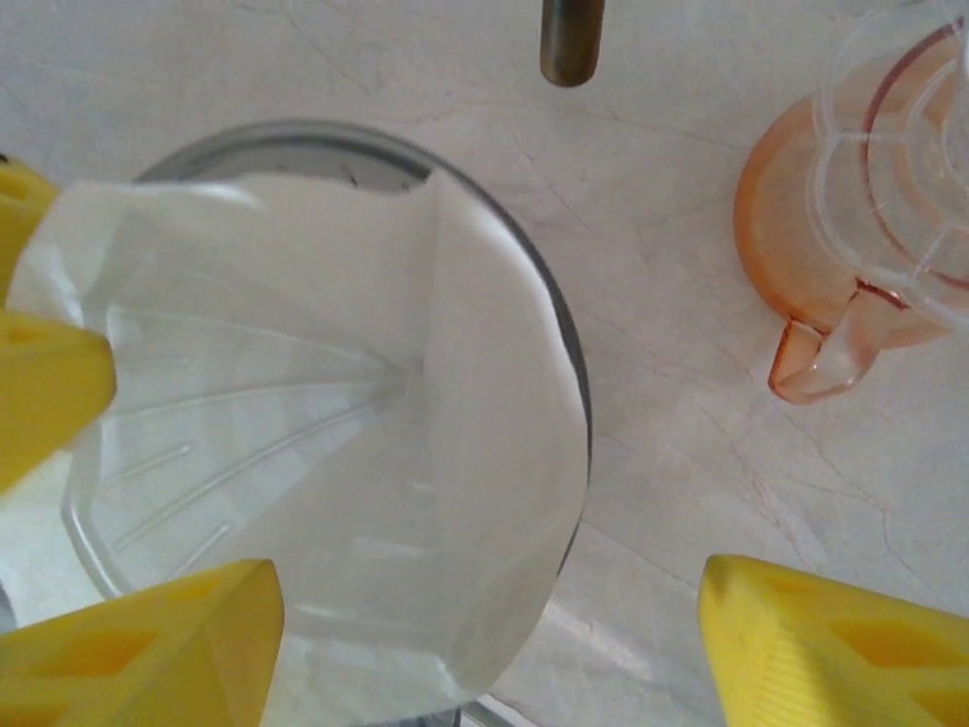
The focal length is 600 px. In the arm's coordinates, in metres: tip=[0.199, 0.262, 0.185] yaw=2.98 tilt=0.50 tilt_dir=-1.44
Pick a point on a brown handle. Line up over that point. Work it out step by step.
Brown handle: pixel (563, 53)
Going straight down, the gripper lands at: (486, 589)
Gap right in the picture ≈ 0.011 m
Gap up in the picture ≈ 0.150 m
Picture right, in the arm's axes = (cos(yaw), sin(yaw)) = (cos(2.98), sin(2.98)) = (-0.987, 0.161)
Picture up, in the arm's axes = (-sin(yaw), cos(yaw)) = (-0.161, -0.987)
Move = gap right · picture right + gap up · picture up = 0.011 · (-0.987, 0.161) + 0.150 · (-0.161, -0.987) = (-0.035, -0.146) m
New position = tip + move = (0.199, 0.262) + (-0.035, -0.146) = (0.164, 0.116) m
Distance to move = √((-0.035)² + (-0.146)²) = 0.150 m
Already lined up (within 0.02 m)? 0.150 ≥ 0.02, so no
